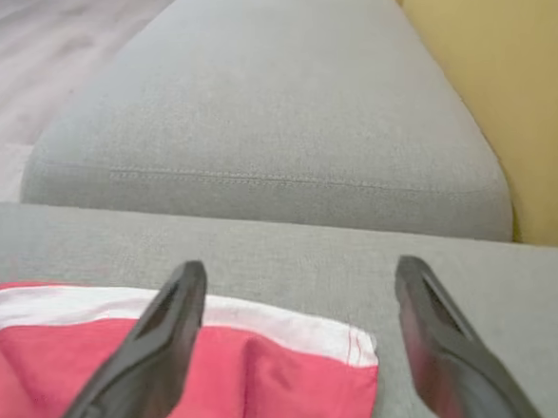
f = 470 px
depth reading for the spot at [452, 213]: 19 inches
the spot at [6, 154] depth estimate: 46 inches
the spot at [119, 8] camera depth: 92 inches
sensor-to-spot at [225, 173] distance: 19 inches
